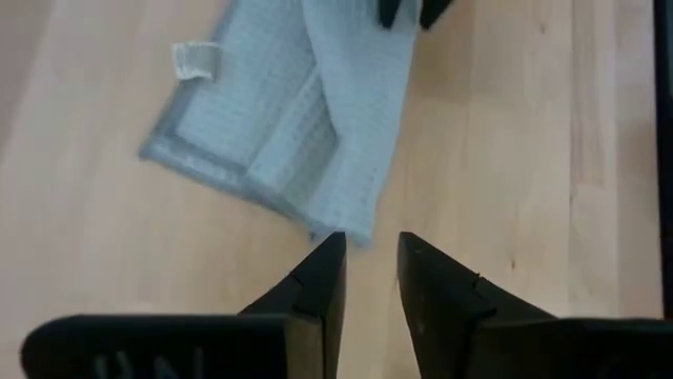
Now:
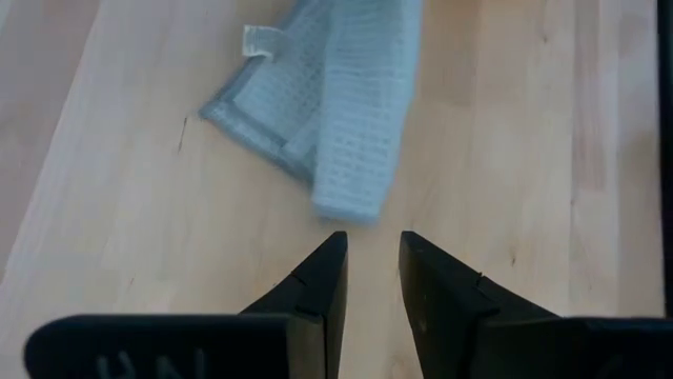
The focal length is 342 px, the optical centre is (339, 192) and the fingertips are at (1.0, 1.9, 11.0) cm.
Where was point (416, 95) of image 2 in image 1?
[408, 99]
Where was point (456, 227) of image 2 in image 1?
[453, 232]
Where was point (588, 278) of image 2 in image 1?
[588, 279]
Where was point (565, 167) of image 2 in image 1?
[563, 164]
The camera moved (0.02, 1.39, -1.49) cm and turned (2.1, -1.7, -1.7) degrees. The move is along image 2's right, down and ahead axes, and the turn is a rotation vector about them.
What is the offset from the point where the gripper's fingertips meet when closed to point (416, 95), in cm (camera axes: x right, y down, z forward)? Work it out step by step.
Match in image 1: (408, 99)
Lens distortion: small, but the parallax is too slight for a reliable depth
Depth ≈ 26.5 cm
Right of the camera = (x - centre x) * depth / focal length = (416 - 339) * 26.5 / 342 = 6.0 cm
Down from the camera = (y - centre y) * depth / focal length = (95 - 192) * 26.5 / 342 = -7.5 cm
From the fingertips = (right, down, depth) - fingertips = (6.0, -7.5, 26.5) - (1.0, 1.9, 11.0) = (5.0, -9.4, 15.5) cm
Is that point where the fingertips would close? no
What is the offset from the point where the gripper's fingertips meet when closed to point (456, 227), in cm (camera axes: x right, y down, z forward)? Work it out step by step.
Match in image 1: (453, 232)
Lens distortion: small
With the camera's turn undone = (453, 232) rotated by (-2.1, 1.7, 1.7) degrees = (464, 249)
Shift in y = 249 - 227 = 22 px
Pixels from centre = 249 - 192 = 57 px
Depth = (focal length * move down - pixels from centre * move ahead) / shift = (342 * 1.39 - 57 * (-1.49)) / 22 = (475.38 - (-84.93)) / 22 = 560.31 / 22 = 25.5 cm
Right of the camera = (x - centre x) * depth / focal length = (456 - 339) * 25.5 / 342 = 8.7 cm
Down from the camera = (y - centre y) * depth / focal length = (227 - 192) * 25.5 / 342 = 2.6 cm
From the fingertips = (right, down, depth) - fingertips = (8.7, 2.6, 25.5) - (1.0, 1.9, 11.0) = (7.7, 0.7, 14.5) cm
Is that point where the fingertips would close? no
